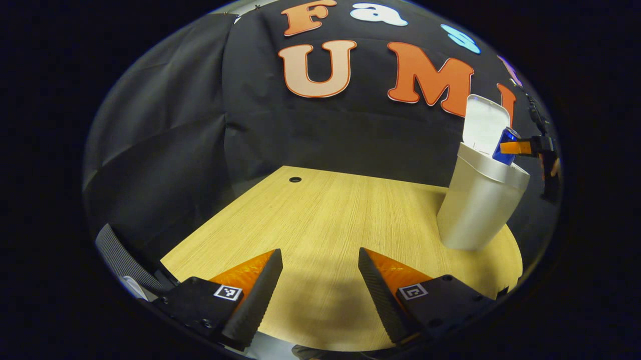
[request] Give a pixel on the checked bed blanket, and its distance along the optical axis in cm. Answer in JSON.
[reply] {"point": null, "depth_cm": null}
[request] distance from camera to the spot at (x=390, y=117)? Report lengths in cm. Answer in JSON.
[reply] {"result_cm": 49.8}
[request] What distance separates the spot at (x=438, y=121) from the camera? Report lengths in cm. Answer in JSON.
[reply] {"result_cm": 43.5}
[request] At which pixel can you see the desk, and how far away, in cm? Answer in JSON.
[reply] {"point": [326, 219], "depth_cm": 40.8}
